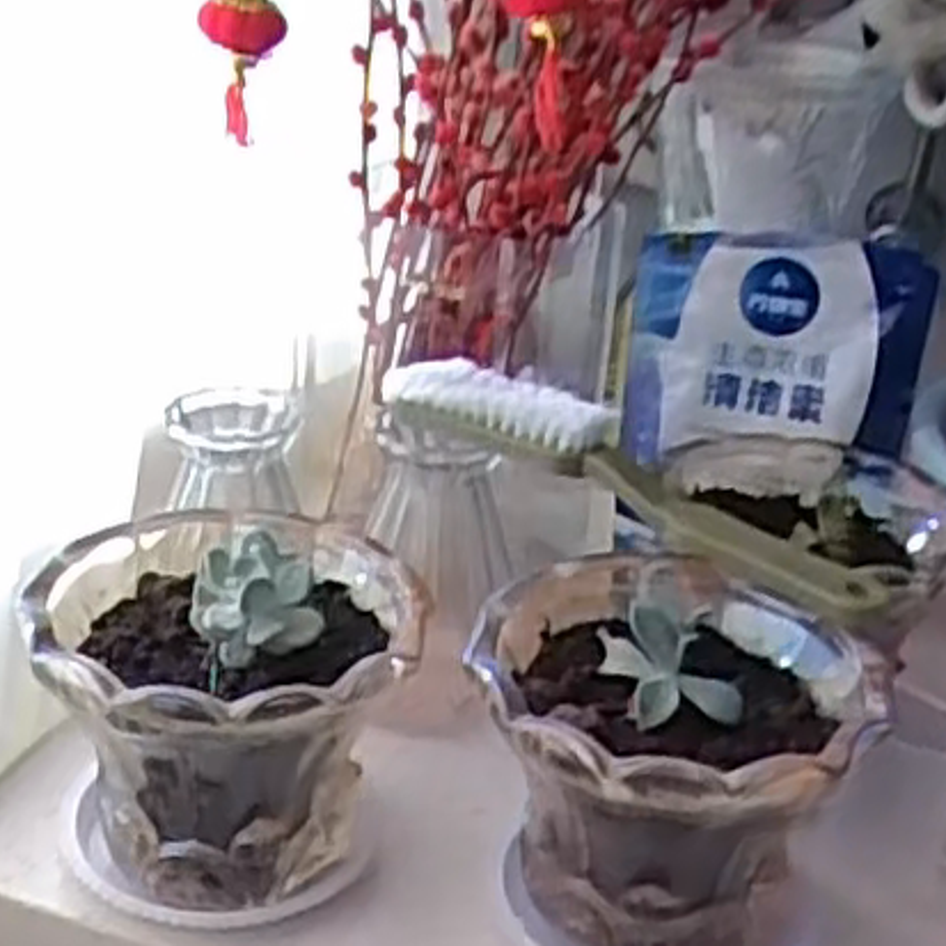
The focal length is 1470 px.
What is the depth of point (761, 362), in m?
0.763
